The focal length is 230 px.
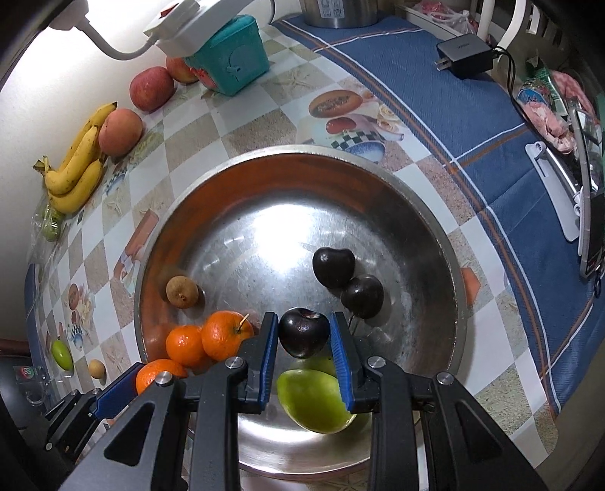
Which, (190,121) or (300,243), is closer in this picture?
(300,243)

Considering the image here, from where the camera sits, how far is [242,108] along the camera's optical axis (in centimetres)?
20.1

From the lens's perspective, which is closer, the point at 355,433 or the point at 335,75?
the point at 355,433

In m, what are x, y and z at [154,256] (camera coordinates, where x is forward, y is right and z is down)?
(0.155, -0.115, -0.002)

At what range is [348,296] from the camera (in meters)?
0.135

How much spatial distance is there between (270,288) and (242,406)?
0.336ft

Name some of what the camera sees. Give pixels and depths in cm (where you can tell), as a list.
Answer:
- green fruit (316,400): 11.3 cm
- steel bowl (435,234): 11.5 cm
- dark cherry (303,332): 11.4 cm
- charger (463,55)

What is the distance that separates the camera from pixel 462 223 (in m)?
0.140

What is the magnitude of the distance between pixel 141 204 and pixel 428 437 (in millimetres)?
294

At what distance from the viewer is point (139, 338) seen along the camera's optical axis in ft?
0.471

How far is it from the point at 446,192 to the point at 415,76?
0.152 meters

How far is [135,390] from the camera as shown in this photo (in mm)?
110

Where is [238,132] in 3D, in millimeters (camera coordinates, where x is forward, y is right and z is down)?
(193, -61, -122)

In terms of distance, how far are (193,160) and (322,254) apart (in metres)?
0.166

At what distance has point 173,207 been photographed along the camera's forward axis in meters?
0.155

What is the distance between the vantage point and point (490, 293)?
127 millimetres

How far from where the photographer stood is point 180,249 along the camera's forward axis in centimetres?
16.9

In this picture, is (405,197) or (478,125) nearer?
(405,197)
